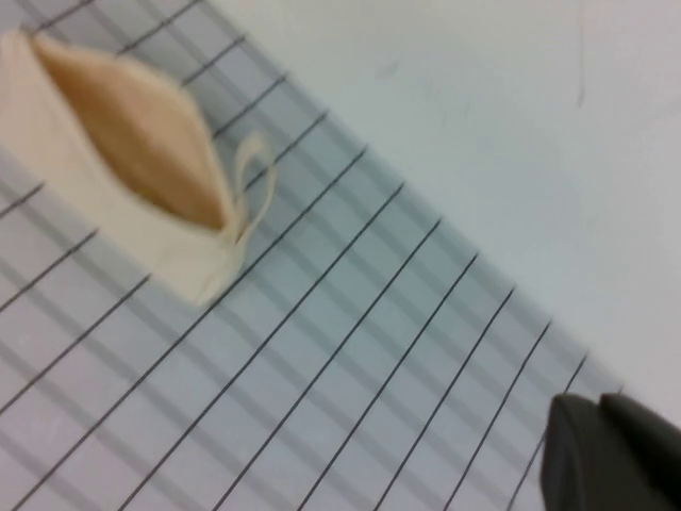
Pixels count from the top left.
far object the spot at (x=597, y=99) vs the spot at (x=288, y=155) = the spot at (x=288, y=155)
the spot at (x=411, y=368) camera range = 54.7 cm
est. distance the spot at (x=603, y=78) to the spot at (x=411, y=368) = 26.7 cm
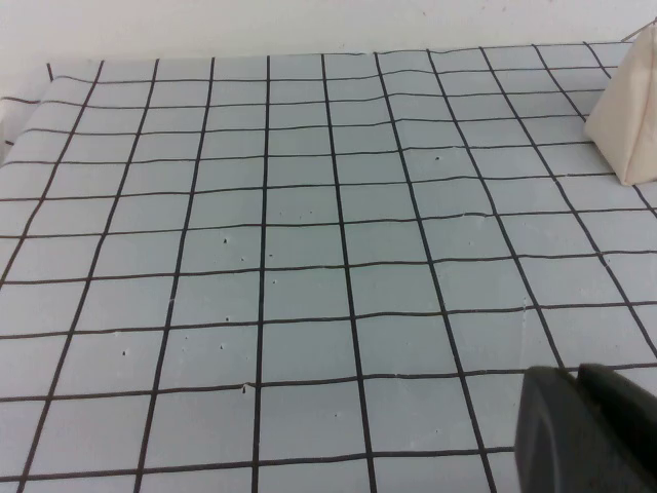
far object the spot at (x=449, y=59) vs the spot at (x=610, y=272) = the spot at (x=449, y=59)
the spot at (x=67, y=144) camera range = 55.8 cm
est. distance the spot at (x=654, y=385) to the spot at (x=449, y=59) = 43.3 cm
